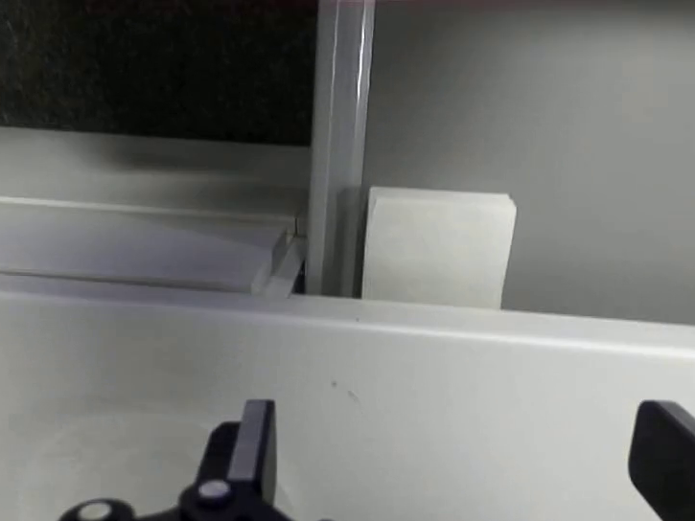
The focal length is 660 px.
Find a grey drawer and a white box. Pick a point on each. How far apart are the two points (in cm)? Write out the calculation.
Grey drawer: pixel (637, 163), depth ≈ 48.8 cm
White box: pixel (438, 249), depth ≈ 48.3 cm
Offset in the image plane ≈ 16.2 cm
Depth offset = 48.8 - 48.3 = 0.5 cm
Distance = √(offset in the image plane² + depth offset²) = √(16.2² + 0.5²) = 16.2 cm
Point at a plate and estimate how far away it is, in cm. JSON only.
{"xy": [101, 469], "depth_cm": 41.5}
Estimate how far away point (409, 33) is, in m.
0.470
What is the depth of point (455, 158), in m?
0.499
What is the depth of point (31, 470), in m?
0.429
